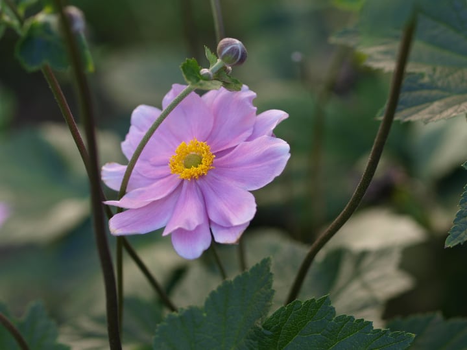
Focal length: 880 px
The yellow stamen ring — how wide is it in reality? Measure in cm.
1.7 cm

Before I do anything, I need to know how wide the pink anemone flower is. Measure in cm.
6.2 cm

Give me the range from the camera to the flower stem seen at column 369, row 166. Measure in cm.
28.9 cm

